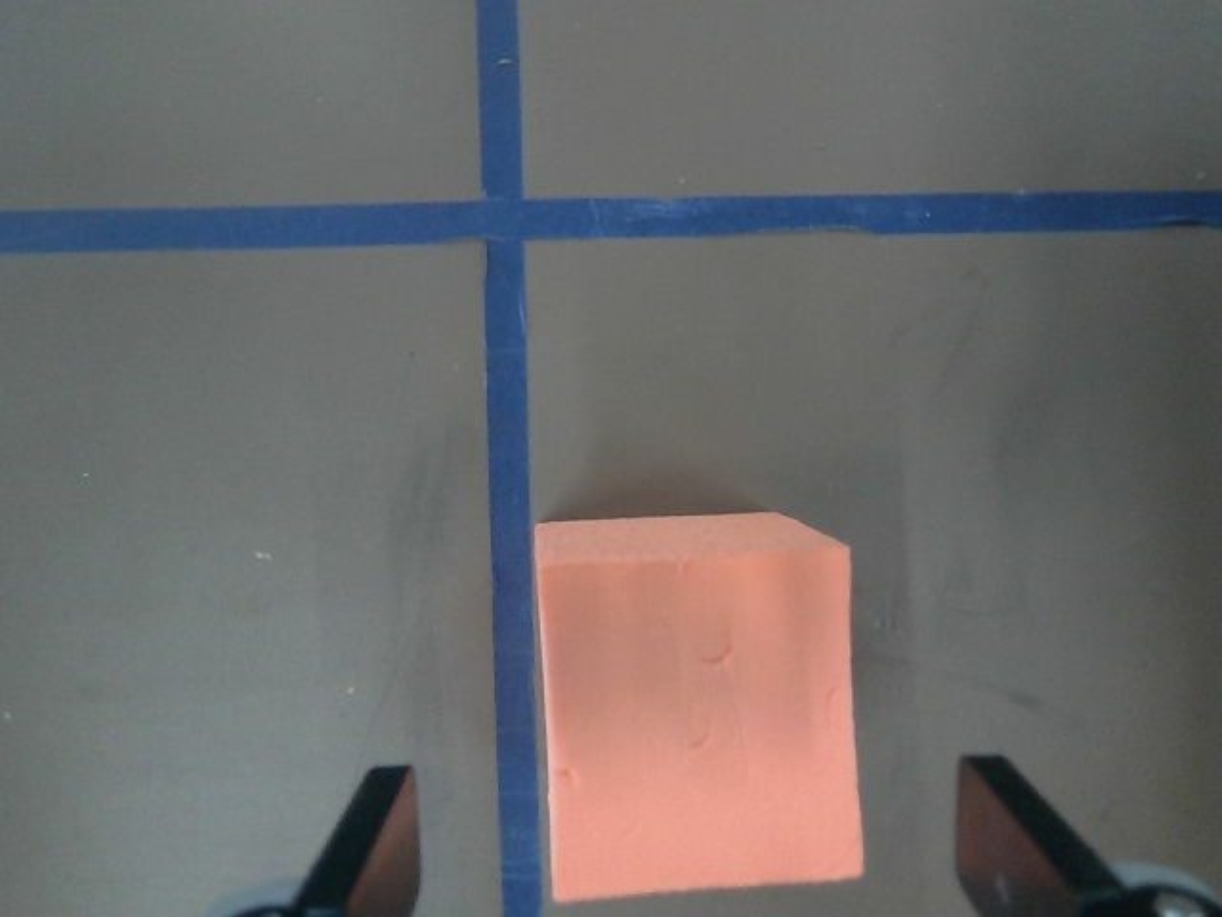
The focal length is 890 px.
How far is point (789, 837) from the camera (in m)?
0.162
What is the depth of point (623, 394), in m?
0.217
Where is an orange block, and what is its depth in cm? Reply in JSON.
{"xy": [701, 759], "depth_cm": 16.1}
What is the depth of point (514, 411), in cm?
21.5
